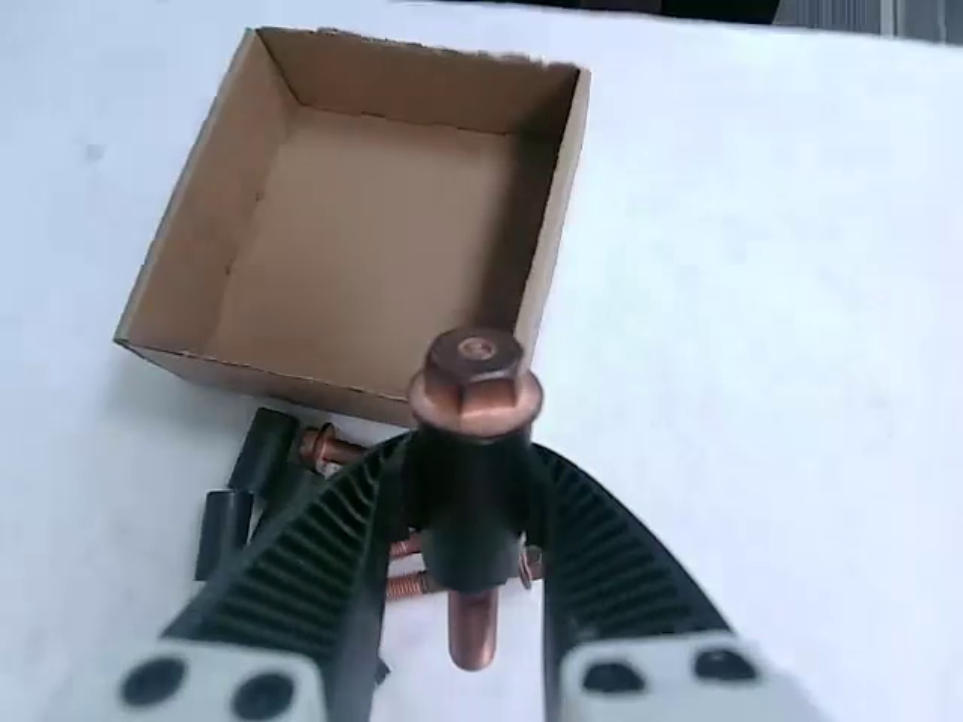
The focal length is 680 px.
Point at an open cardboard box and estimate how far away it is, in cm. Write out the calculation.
Pixel: (385, 227)
Endpoints: (311, 405), (391, 42)
Apparent size = sqrt((391 - 311)^2 + (405 - 42)^2) = 372 px
Actual size ≈ 15.7 cm
Distance = focal length * actual size / apparent size = 680 * 15.7 / 372 = 28.7 cm
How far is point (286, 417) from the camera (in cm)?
27.7
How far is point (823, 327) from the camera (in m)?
0.280
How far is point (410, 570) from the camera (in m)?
0.263
